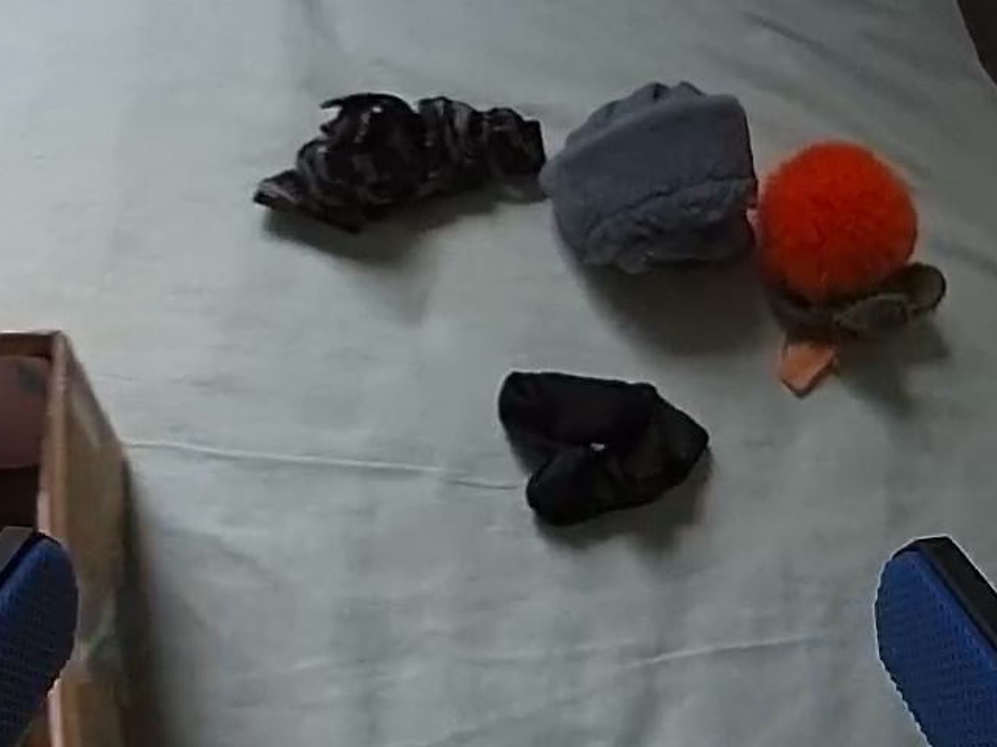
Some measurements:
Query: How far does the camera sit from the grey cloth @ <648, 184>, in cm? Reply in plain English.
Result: Looking through the camera, the grey cloth @ <648, 184> is about 36.2 cm away.
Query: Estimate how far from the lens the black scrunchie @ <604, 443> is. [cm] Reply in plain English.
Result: In this image, the depth of the black scrunchie @ <604, 443> is roughly 34.1 cm.
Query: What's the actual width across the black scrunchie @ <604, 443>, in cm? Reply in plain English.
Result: Side to side, the width of the black scrunchie @ <604, 443> is about 6.0 cm.
